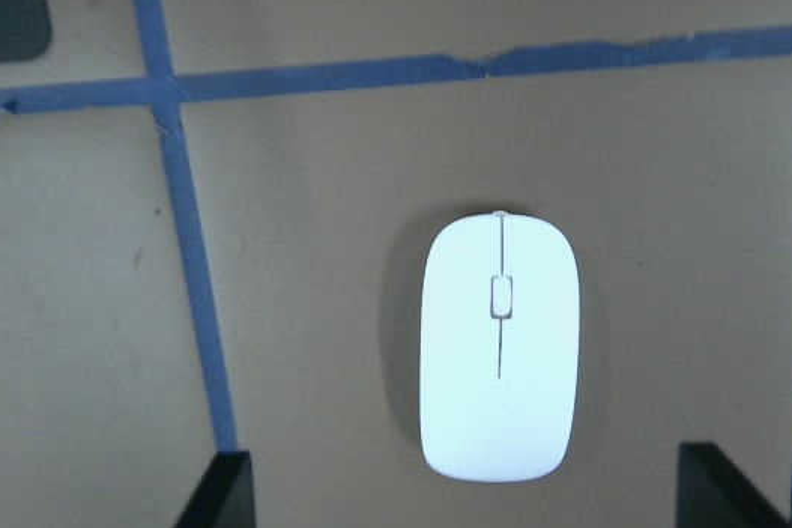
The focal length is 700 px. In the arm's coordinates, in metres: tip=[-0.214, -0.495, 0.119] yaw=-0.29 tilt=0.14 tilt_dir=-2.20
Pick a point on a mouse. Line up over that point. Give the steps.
Mouse: pixel (499, 348)
Going straight down, the gripper lands at: (454, 307)
Error right in the picture: about 0.016 m
Error up in the picture: about -0.015 m
Picture right, in the arm's axes = (cos(yaw), sin(yaw)) = (cos(-0.29), sin(-0.29)) = (0.958, -0.286)
Picture up, in the arm's axes = (-sin(yaw), cos(yaw)) = (0.286, 0.958)
Move = error right * picture right + error up * picture up = 0.016 * (0.958, -0.286) + (-0.015) * (0.286, 0.958) = (0.011, -0.019) m
New position = tip + move = (-0.214, -0.495) + (0.011, -0.019) = (-0.203, -0.514) m
Length of the move = sqrt(0.011^2 + (-0.019)^2) = 0.022 m
Lined up to begin with (within 0.02 m)? 0.022 >= 0.02, so no
